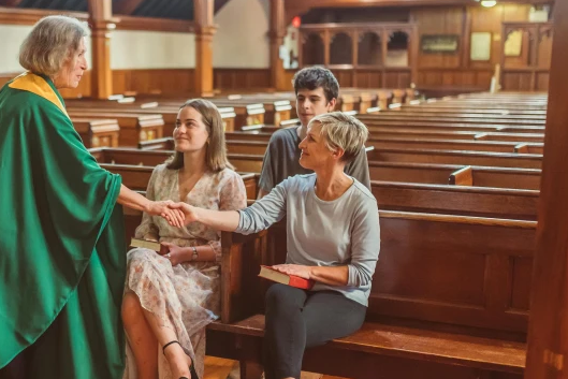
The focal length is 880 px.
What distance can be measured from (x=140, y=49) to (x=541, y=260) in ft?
53.5

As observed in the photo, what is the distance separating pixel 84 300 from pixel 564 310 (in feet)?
6.15

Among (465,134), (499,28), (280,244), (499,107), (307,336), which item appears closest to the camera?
(307,336)

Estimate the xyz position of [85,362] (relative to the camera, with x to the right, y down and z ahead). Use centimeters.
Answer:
(-70, 61, 308)

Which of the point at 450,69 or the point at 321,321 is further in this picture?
the point at 450,69

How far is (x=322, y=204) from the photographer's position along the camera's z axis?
3.14m

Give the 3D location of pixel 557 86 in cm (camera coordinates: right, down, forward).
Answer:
(53, -20, 175)

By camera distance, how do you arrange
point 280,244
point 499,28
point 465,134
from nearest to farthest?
point 280,244 < point 465,134 < point 499,28

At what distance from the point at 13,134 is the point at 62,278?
1.72 feet

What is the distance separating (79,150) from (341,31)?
47.2ft

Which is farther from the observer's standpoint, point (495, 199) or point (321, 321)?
point (495, 199)

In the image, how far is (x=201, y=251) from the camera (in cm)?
330

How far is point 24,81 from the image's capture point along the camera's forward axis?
3037 millimetres

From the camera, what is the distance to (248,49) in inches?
726

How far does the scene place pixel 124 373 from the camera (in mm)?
3191

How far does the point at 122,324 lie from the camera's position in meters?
3.16

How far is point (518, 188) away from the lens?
4400 mm

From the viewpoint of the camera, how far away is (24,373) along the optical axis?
3.15 meters

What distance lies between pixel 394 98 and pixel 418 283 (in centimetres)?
1123

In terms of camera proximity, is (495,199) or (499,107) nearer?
(495,199)

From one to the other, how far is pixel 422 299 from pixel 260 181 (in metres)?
0.85

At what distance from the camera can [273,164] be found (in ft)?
12.3

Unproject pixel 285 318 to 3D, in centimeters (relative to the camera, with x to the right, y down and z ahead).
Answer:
(0, 43, 292)
